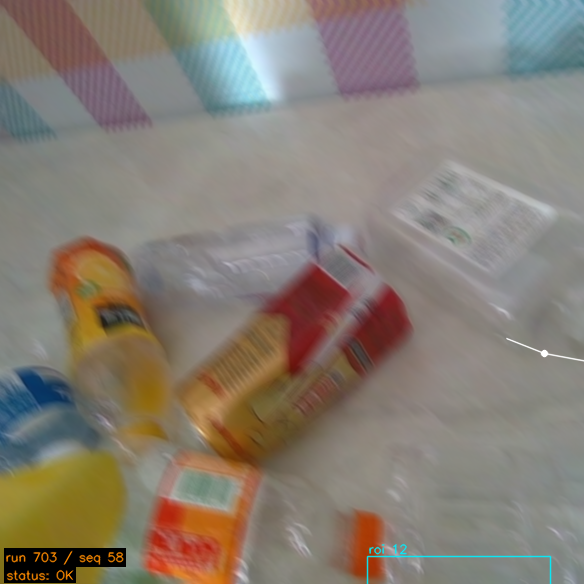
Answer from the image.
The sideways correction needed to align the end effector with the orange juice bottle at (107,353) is 16.6 cm to the left.
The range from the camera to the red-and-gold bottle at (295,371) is 26.9 cm.
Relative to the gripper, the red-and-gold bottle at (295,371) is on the left.
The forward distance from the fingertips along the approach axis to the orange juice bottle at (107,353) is 20.1 cm.
